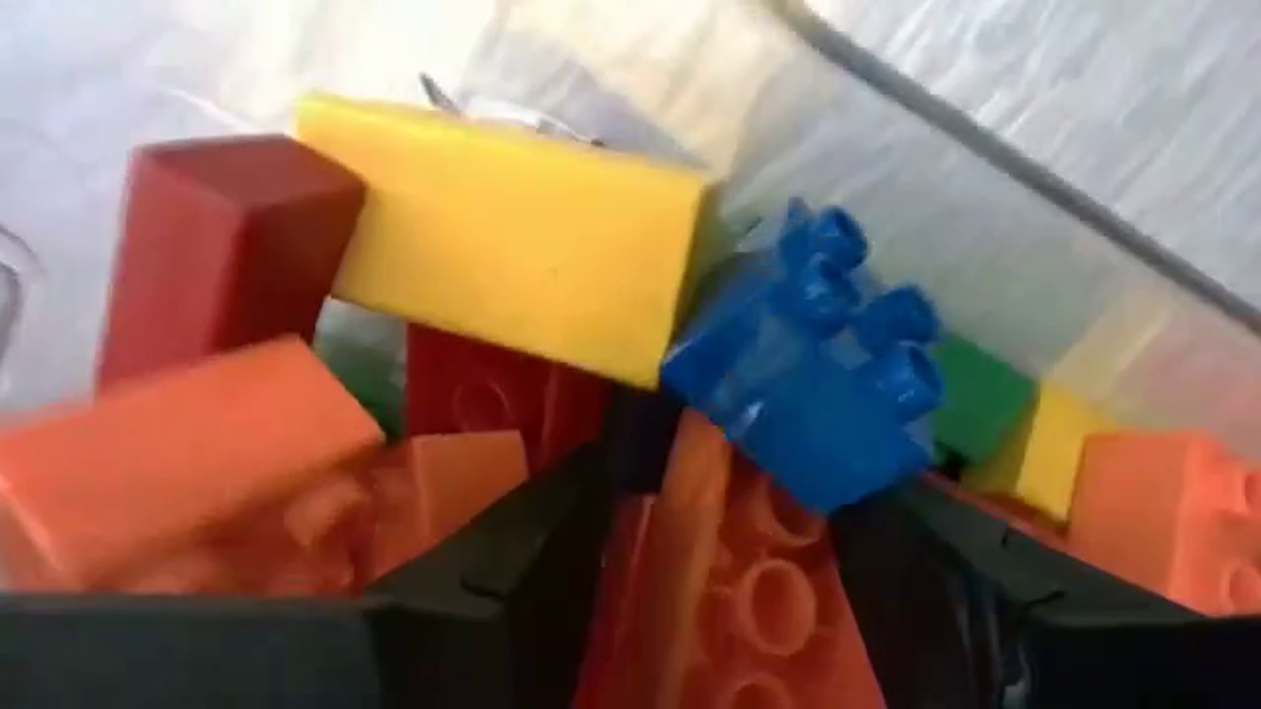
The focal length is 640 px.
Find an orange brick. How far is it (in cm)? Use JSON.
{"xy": [1167, 499], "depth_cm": 10.6}
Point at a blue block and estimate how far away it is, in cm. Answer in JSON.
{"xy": [798, 363], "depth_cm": 8.1}
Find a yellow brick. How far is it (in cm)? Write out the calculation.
Position in the image: (519, 249)
Edges: (458, 332), (507, 129)
Span in the image = sqrt((507 - 458)^2 + (332 - 129)^2) = 209 px
Actual span: about 2.8 cm
Depth = focal length * actual span / span in the image = 640 * 2.8 / 209 = 8.6 cm
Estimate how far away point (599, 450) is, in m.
0.102
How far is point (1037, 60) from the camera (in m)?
0.145
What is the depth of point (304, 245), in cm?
7.9
